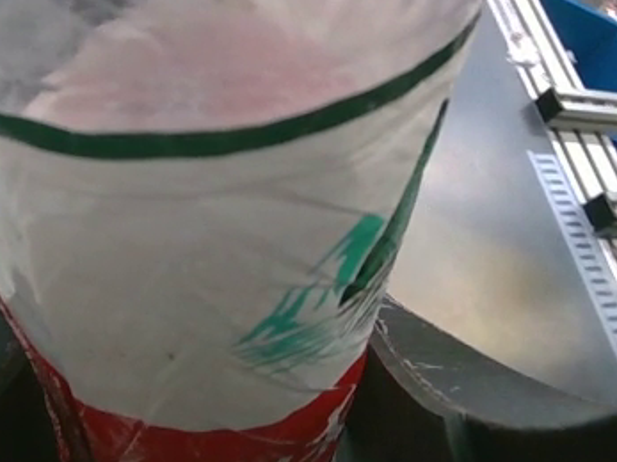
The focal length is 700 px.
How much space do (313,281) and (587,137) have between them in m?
0.739

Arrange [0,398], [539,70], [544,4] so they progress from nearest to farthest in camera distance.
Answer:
[0,398] → [539,70] → [544,4]

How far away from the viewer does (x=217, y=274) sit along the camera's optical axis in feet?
0.217

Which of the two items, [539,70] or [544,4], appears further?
[544,4]

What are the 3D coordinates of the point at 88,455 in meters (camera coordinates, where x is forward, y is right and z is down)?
(0.087, -0.028, 0.029)

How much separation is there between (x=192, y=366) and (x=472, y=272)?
527mm

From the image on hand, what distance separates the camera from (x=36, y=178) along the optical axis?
0.194 feet

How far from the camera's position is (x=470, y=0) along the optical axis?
0.205 ft

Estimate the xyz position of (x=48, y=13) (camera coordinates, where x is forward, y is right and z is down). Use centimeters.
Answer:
(5.2, -2.0, -1.7)

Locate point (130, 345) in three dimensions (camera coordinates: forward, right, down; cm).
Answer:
(7.1, -1.8, 1.2)

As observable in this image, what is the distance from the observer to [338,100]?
0.196 feet

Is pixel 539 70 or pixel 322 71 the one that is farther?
pixel 539 70

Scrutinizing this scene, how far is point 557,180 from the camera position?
0.689 m

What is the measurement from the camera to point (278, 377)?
0.256 feet

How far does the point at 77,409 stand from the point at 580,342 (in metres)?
0.579

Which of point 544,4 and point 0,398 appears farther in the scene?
point 544,4

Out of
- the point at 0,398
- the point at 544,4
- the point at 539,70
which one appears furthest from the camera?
the point at 544,4

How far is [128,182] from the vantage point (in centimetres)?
5.9

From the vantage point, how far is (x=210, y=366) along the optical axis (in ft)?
0.242

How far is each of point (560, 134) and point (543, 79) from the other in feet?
0.234

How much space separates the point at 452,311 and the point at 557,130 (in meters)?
0.277

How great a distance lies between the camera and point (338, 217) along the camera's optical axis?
6.7 centimetres

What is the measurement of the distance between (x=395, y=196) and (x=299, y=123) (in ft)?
0.053
